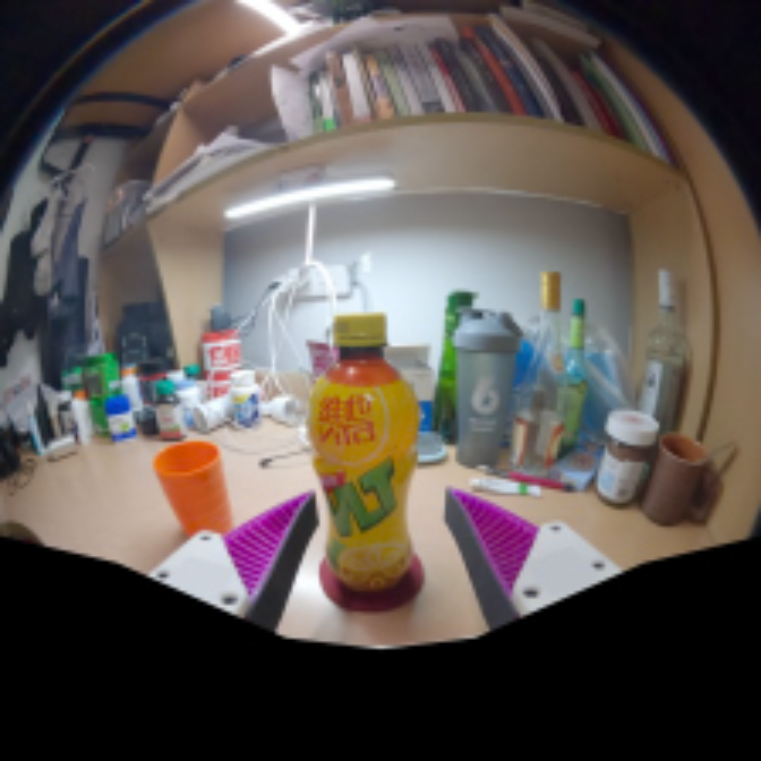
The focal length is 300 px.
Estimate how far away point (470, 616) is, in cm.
16.5
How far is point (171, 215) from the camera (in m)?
0.41
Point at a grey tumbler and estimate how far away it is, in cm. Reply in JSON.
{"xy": [487, 385], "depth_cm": 36.9}
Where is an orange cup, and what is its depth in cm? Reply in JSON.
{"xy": [195, 484], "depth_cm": 20.9}
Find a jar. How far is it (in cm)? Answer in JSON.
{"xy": [626, 453], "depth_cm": 24.6}
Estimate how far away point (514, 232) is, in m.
0.57
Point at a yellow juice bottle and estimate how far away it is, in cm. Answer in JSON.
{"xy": [365, 460], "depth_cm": 14.4}
